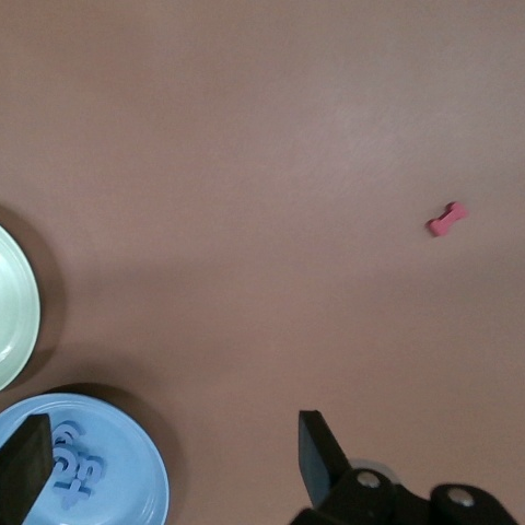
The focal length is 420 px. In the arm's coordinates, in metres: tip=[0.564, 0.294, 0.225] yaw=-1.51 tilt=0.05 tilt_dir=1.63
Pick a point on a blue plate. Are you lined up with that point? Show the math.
Blue plate: at (108, 480)
Going straight down, the gripper lands at: (202, 299)
Offset right in the image ~ -0.092 m
Offset up in the image ~ -0.178 m
Image right, in the arm's axes = (cos(yaw), sin(yaw)) = (cos(-1.51), sin(-1.51)) = (0.061, -0.998)
Image up, in the arm's axes = (-sin(yaw), cos(yaw)) = (0.998, 0.061)
Move = offset right * image right + offset up * image up = -0.092 * (0.061, -0.998) + (-0.178) * (0.998, 0.061) = (-0.183, 0.081) m
Goal = tip + move = (0.564, 0.294) + (-0.183, 0.081) = (0.381, 0.375) m
Length of the move = sqrt((-0.183)**2 + 0.081**2) = 0.200 m
Lined up (within 0.02 m)? 0.200 >= 0.02, so no
